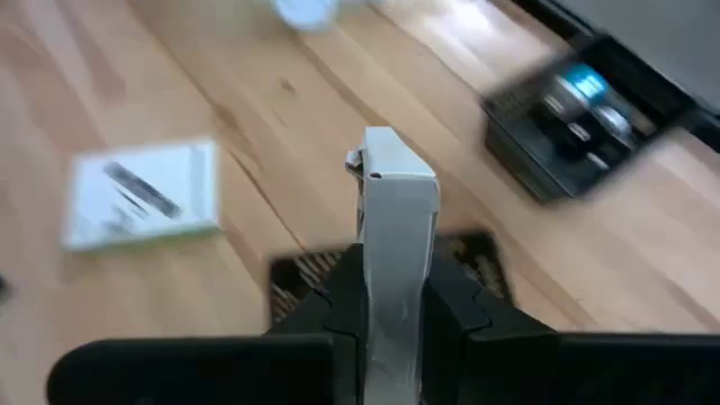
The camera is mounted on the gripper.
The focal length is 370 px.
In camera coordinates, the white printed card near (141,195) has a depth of 30.0 cm.
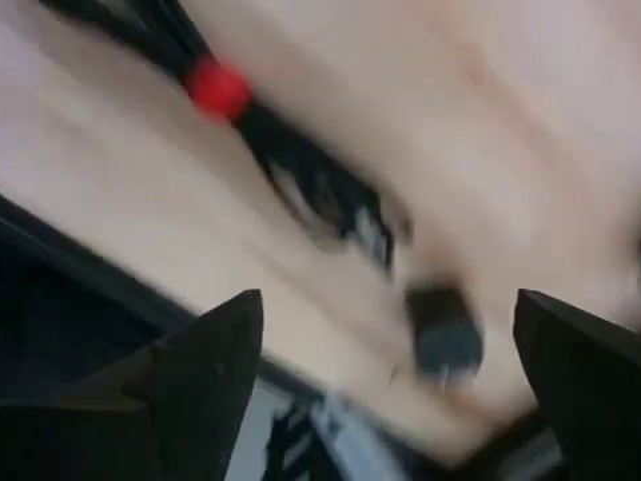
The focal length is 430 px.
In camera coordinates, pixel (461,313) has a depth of 20.0 cm.
